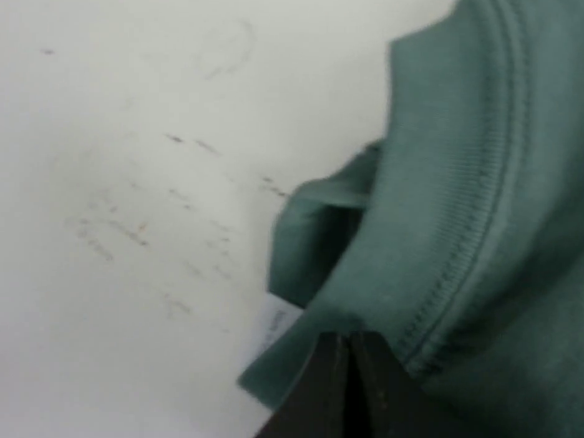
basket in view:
no
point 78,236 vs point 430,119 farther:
point 78,236
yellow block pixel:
not in view
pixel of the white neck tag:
271,326
